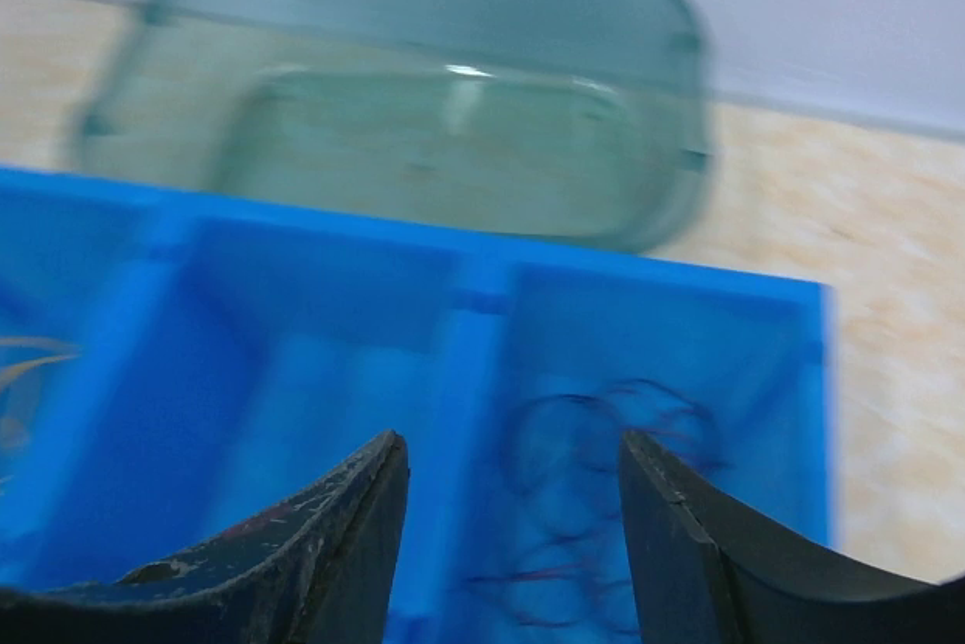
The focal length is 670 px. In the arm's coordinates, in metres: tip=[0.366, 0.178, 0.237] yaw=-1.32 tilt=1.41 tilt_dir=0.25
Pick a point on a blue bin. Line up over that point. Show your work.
Blue bin: pixel (245, 332)
Going straight down, the gripper lands at: (523, 614)
Offset right in the picture ≈ -0.156 m
Offset up in the picture ≈ 0.142 m
Picture right, in the arm's axes = (cos(yaw), sin(yaw)) = (cos(-1.32), sin(-1.32)) = (0.248, -0.969)
Picture up, in the arm's axes = (-sin(yaw), cos(yaw)) = (0.969, 0.248)
Move = offset right · picture right + offset up · picture up = -0.156 · (0.248, -0.969) + 0.142 · (0.969, 0.248) = (0.099, 0.186) m
Goal = tip + move = (0.366, 0.178) + (0.099, 0.186) = (0.465, 0.364) m
Distance to move = √(0.099² + 0.186²) = 0.211 m
Lined up already (within 0.02 m)? 0.211 ≥ 0.02, so no
